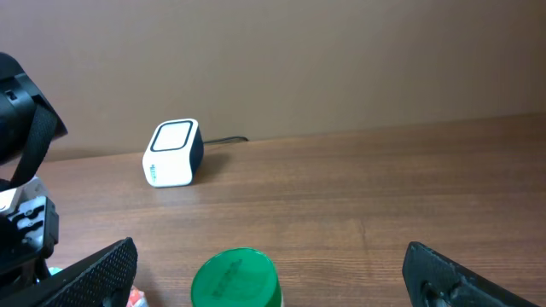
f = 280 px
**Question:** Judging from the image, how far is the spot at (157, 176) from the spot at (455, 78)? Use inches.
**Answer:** ~24.0 inches.

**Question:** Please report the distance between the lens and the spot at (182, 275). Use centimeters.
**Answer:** ~32.2 centimeters.

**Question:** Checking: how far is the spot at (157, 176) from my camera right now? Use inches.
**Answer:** ~19.6 inches.

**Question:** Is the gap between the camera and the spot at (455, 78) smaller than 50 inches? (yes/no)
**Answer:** Yes.

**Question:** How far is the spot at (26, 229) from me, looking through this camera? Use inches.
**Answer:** ~8.6 inches.

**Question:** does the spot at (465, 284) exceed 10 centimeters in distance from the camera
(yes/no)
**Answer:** No.

